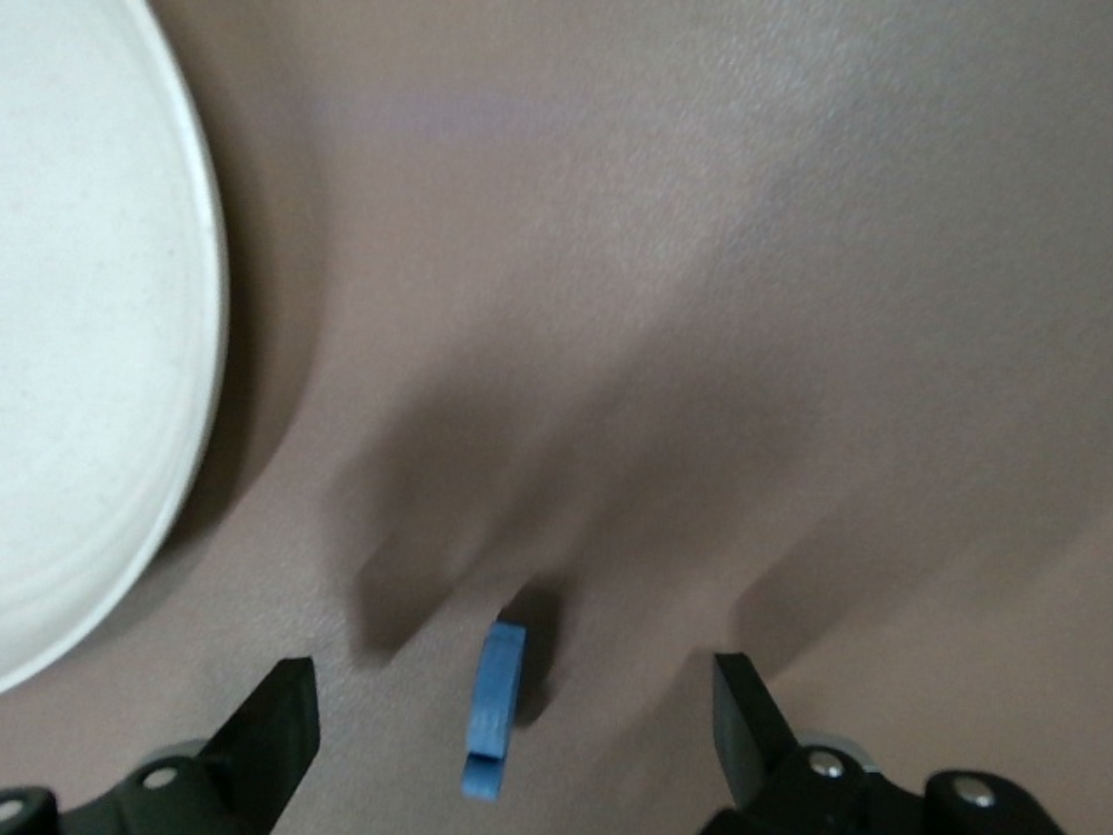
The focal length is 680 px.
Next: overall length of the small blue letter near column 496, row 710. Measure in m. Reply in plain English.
It measures roughly 0.04 meters.
